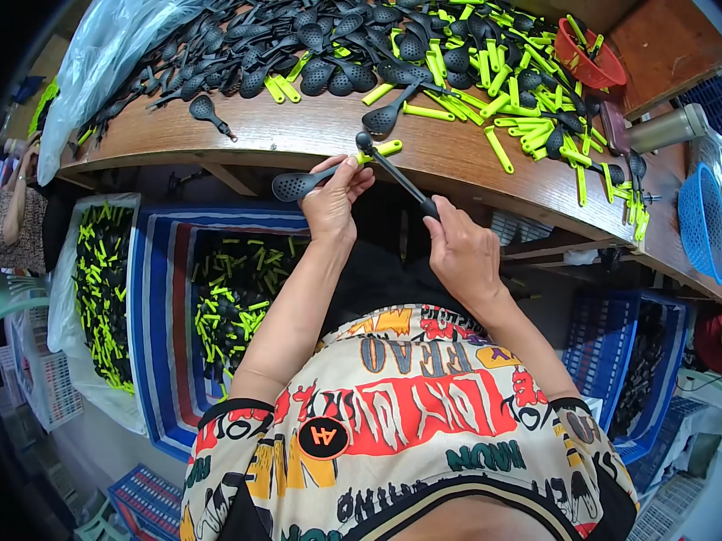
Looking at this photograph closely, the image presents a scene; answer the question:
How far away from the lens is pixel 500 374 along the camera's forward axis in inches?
9.31

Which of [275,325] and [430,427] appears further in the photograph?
[275,325]

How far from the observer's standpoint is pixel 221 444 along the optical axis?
7.11 inches

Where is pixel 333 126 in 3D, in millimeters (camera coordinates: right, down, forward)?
(-43, -203, 356)

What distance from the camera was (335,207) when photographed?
323 mm

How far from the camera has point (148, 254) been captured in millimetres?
727

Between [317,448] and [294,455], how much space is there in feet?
0.059

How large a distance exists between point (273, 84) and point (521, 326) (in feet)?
1.669

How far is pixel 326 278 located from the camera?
340mm

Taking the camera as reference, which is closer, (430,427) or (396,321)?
(430,427)

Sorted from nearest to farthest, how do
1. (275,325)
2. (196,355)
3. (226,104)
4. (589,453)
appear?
1. (589,453)
2. (275,325)
3. (226,104)
4. (196,355)

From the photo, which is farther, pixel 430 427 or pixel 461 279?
pixel 461 279

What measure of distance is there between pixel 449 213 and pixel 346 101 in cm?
23.4

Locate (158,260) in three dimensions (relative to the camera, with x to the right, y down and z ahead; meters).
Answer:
(-0.715, -0.039, 0.784)

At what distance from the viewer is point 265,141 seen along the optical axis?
35.9cm

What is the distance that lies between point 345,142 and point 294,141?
7.4cm

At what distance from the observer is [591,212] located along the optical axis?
0.339m

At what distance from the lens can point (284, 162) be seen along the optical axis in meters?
0.380

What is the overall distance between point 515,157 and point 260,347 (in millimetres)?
445

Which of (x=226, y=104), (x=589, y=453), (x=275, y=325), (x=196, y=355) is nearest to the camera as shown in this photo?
(x=589, y=453)

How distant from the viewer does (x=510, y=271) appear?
1.069 meters

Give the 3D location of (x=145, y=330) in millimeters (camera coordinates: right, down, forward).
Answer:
(-736, 189, 708)

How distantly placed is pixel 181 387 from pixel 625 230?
1.485 meters
